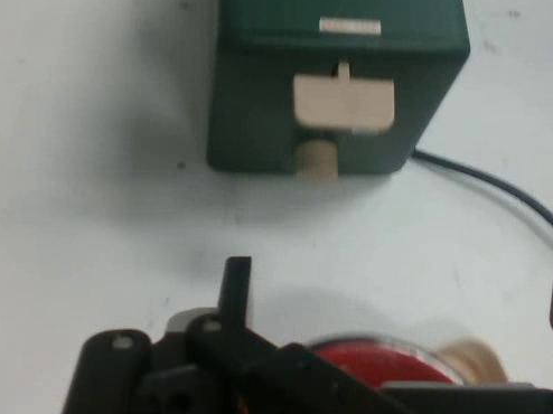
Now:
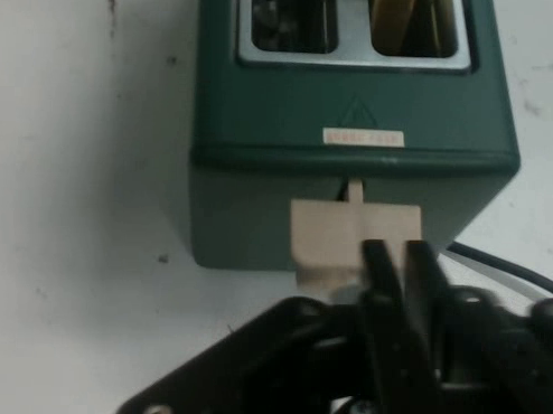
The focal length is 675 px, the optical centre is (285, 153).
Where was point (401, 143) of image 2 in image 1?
[378, 31]
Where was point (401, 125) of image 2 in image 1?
[378, 17]
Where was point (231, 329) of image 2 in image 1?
[238, 223]
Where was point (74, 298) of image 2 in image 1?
[108, 193]
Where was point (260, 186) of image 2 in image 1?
[270, 67]
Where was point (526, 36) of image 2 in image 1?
out of view
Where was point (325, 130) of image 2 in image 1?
[321, 19]
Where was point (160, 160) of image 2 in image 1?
[176, 86]
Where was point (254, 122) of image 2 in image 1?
[266, 14]
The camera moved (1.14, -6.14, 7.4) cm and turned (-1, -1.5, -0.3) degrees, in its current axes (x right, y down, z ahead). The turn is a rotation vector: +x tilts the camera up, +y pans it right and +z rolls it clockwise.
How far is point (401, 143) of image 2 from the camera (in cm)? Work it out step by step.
In image 1: (378, 31)
Lens distortion: small
Corrected for the turn = (378, 31) rotated by (1, 1.5, 0.3) degrees = (397, 19)
Shift in y = 19 - 143 = -124 px
Pixels from centre = 19 - 153 = -134 px
Depth = (focal length * move down - pixels from centre * move ahead) / shift = (675 * (-6.14) - (-134) * 7.4) / (-124) = (-4144.5 - (-991.6)) / (-124) = -3152.9 / (-124) = 25.4 cm
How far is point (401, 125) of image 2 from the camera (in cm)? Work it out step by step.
In image 1: (378, 17)
Lens distortion: small
Corrected for the turn = (378, 17) rotated by (1, 1.5, 0.3) degrees = (397, 5)
Shift in y = 5 - 125 = -120 px
Pixels from centre = 5 - 153 = -148 px
Depth = (focal length * move down - pixels from centre * move ahead) / shift = (675 * (-6.14) - (-148) * 7.4) / (-120) = (-4144.5 - (-1095.2)) / (-120) = -3049.3 / (-120) = 25.4 cm
